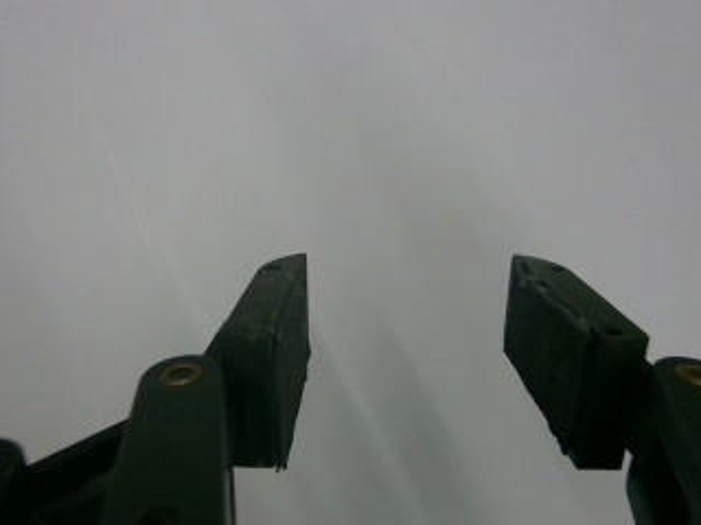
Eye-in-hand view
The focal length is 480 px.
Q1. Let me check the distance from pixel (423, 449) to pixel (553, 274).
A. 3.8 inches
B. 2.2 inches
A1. A. 3.8 inches

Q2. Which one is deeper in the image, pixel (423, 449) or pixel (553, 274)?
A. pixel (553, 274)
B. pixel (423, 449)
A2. B. pixel (423, 449)

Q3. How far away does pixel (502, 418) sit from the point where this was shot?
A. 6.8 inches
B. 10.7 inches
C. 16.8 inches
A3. A. 6.8 inches

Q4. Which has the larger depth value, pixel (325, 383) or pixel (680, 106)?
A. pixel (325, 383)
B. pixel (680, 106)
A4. B. pixel (680, 106)

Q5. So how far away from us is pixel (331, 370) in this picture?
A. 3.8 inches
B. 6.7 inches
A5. B. 6.7 inches

